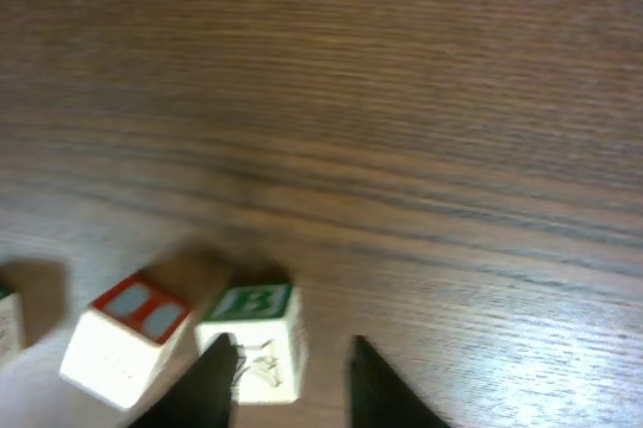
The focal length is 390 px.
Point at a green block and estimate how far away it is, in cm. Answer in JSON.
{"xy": [249, 302], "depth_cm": 13.5}
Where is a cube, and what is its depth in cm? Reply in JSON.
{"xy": [130, 327], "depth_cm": 13.2}
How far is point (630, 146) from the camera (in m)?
0.12
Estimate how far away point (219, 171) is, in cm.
14.3
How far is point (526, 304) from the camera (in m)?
0.14
